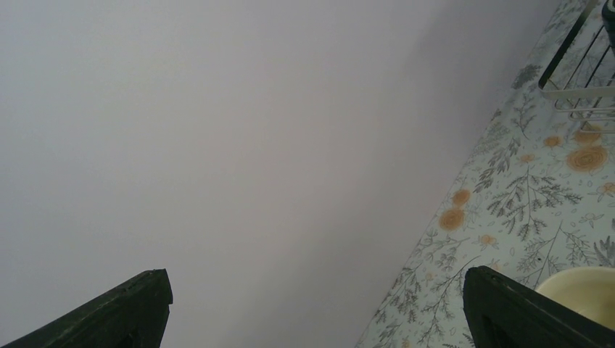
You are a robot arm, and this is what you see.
What is the depth separation between the point at (552, 319) and the wall seen at (217, 146), the farther of the two? Reply in plain English. The wall seen at (217, 146) sits 28.1 cm further back.
What is the depth value of the point at (186, 88)? Reply in plain English. Somewhere near 32.0 cm.
Looking at this photo, is the point at (370, 315) or the point at (542, 202) farther from where the picture was taken? Reply in plain English. It would be the point at (370, 315).
Compare the depth of the point at (574, 51) and the point at (538, 249). Which is farther? Reply in plain English. The point at (574, 51) is the farther one.
Q: distance between the point at (574, 51) and the wall seen at (217, 146)? Reply in plain English. I'd say 58.1 cm.
Depth reading at the point at (463, 21)? Reply in plain English. About 49.0 cm.
Find the distance between the point at (552, 319) and the point at (186, 88). Reply in plain English. ~33.3 cm
